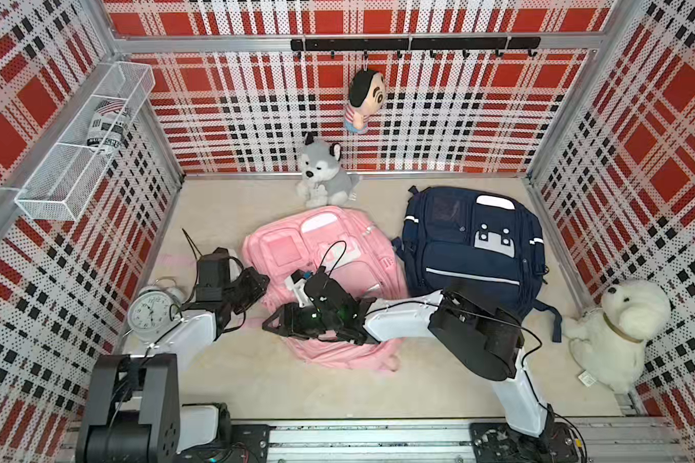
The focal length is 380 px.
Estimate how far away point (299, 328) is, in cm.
78.8
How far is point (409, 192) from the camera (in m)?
1.19
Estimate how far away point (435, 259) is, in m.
0.99
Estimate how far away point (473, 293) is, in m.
0.56
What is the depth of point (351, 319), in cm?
72.0
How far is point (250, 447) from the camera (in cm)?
74.1
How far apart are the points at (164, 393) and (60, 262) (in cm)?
50.2
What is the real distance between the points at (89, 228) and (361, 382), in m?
0.70
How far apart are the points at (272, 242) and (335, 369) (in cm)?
34.7
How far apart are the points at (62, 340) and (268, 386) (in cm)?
42.9
